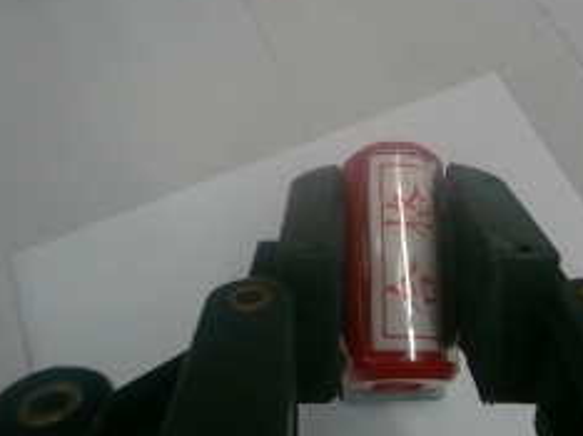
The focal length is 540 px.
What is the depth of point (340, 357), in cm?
7.9
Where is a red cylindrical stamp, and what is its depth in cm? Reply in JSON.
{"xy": [399, 362], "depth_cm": 8.2}
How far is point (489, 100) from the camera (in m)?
0.169
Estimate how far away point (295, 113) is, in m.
0.164
